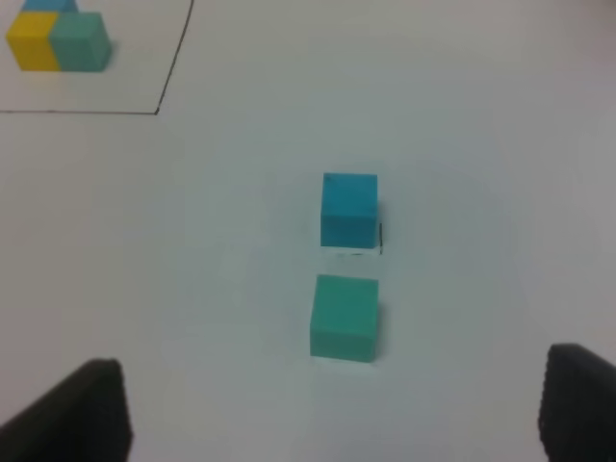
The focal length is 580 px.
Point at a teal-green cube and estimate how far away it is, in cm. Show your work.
Pixel: (345, 310)
Opposite edges: (341, 358), (348, 277)
Span in pixels = √((348 − 341)² + (358 − 277)²) = 81 px
Real span ≈ 5.3 cm
Distance from the camera = focal length × real span / span in pixels = 580 × 5.3 / 81 = 38.0 cm
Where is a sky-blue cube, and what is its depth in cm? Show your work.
Pixel: (349, 206)
Opposite edges: (348, 246), (351, 174)
Span in pixels = √((351 − 348)² + (246 − 174)²) = 72 px
Real span ≈ 5.4 cm
Distance from the camera = focal length × real span / span in pixels = 580 × 5.4 / 72 = 43.5 cm
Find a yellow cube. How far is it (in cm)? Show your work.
Pixel: (29, 33)
Opposite edges: (8, 42), (49, 41)
Span in pixels = √((49 − 8)² + (42 − 41)²) = 41 px
Real span ≈ 4.0 cm
Distance from the camera = focal length × real span / span in pixels = 580 × 4.0 / 41 = 56.6 cm
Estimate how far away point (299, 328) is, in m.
0.40
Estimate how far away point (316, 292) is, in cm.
37.7
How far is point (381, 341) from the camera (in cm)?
39.4
